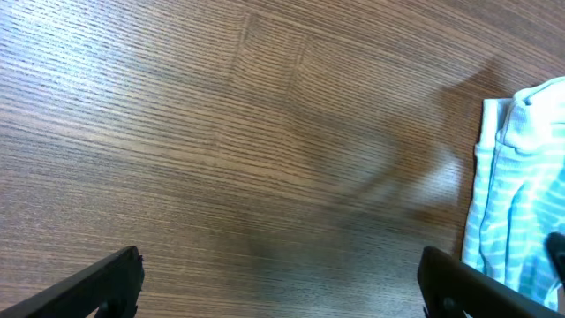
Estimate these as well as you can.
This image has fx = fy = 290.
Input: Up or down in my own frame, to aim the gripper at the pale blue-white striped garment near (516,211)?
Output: Move the gripper down.
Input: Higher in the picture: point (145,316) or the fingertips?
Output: In the picture, the fingertips appear higher than point (145,316).
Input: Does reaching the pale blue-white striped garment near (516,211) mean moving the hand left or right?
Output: Should be right.
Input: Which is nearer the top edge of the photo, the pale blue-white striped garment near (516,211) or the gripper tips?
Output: The pale blue-white striped garment near (516,211) is closer to the top edge than the gripper tips.
